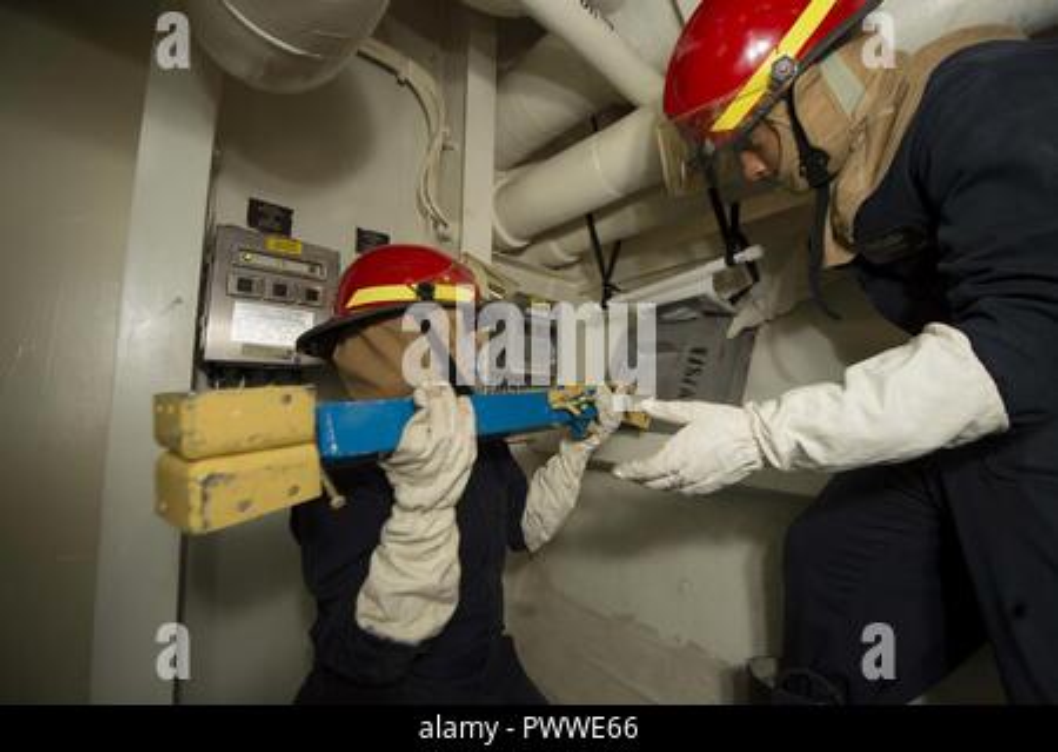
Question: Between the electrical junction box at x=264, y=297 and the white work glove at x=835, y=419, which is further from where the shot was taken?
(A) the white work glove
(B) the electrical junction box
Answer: B

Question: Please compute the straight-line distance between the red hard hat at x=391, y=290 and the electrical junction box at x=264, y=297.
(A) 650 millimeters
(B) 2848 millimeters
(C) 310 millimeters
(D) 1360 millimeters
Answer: C

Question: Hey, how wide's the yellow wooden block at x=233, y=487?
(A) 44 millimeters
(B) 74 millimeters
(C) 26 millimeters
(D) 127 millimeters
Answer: B

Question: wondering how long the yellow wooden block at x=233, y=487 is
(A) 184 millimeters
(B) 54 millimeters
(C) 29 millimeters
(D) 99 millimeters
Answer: A

